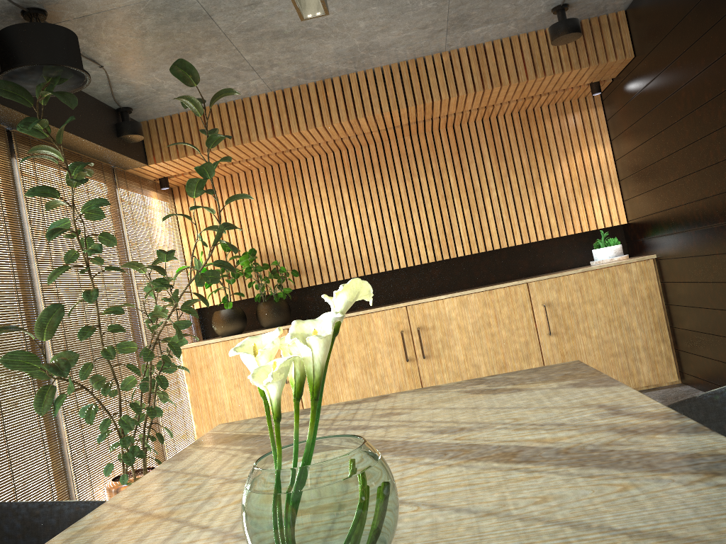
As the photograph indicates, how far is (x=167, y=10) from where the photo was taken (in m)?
4.09

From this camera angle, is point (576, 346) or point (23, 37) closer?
point (23, 37)

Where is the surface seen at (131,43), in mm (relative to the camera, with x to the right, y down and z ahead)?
(-1638, -1617, 4448)

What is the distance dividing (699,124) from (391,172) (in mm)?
3169

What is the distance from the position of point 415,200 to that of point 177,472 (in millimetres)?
5056

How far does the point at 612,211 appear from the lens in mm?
6734

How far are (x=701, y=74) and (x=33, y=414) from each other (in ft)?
16.9

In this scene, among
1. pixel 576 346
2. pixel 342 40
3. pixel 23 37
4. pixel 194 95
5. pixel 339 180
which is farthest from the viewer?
pixel 339 180

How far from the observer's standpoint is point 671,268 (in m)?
5.78

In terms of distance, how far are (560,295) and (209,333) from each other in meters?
3.96

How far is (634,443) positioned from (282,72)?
4.72m

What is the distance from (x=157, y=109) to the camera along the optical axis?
230 inches

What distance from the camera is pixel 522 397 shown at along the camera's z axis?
2.44m

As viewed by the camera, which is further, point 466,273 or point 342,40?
point 466,273

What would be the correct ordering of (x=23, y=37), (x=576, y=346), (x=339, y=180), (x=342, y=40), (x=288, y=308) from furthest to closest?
(x=339, y=180) > (x=288, y=308) > (x=576, y=346) > (x=342, y=40) > (x=23, y=37)

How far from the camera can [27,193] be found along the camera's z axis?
3966mm

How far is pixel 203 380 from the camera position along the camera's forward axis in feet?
21.5

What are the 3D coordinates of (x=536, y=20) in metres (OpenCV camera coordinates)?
(1.52, -2.20, 5.50)

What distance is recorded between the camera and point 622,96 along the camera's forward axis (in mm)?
6155

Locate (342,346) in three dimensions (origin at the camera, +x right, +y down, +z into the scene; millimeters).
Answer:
(-206, 754, 6401)

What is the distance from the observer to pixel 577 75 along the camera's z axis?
19.3 ft

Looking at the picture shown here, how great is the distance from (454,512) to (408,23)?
4438 millimetres

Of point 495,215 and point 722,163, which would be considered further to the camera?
point 495,215
